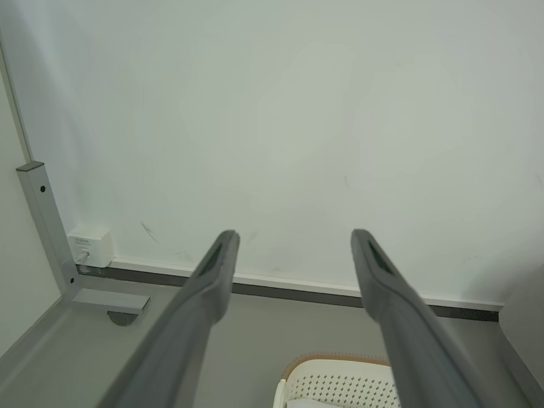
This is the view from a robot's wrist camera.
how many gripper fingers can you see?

two gripper fingers

Work out how far pixel (243, 372) is from the camera's viewpoint.

23.2 inches

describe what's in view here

two grey gripper fingers reach in from the bottom over a plain grey surface, with a white wall behind it that has a few scuff marks. a cream container with small holes is partly visible at the bottom edge. on the left there's a metal bracket and a small white box by the wall.

9 inches: is the cream basket at (340, 382) farther than that from the camera? (yes/no)

yes

Now find how far pixel (115, 155) is from the cream basket at (340, 382).

26.6 inches

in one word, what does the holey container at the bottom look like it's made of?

plastic

